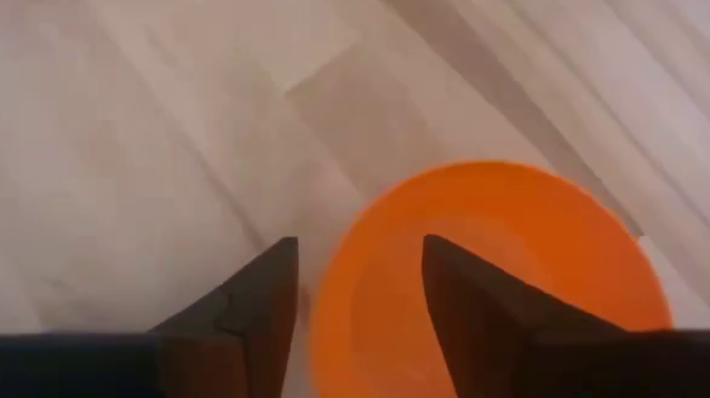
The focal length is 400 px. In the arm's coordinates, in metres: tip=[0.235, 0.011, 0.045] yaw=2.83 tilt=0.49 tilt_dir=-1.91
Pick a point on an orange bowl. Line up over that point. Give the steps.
Orange bowl: at (505, 225)
Going straight down, the gripper lands at: (350, 250)
Error right in the picture ≈ 0.069 m
Error up in the picture ≈ 0.011 m
Picture right, in the arm's axes = (cos(yaw), sin(yaw)) = (cos(2.83), sin(2.83)) = (-0.952, 0.307)
Picture up, in the arm's axes = (-sin(yaw), cos(yaw)) = (-0.307, -0.952)
Move = error right × picture right + error up × picture up = 0.069 × (-0.952, 0.307) + 0.011 × (-0.307, -0.952) = (-0.069, 0.011) m
Target = tip + move = (0.235, 0.011) + (-0.069, 0.011) = (0.166, 0.022) m
Length of the move = √((-0.069)² + 0.011²) = 0.070 m
Lined up already (within 0.02 m)? 0.070 ≥ 0.02, so no
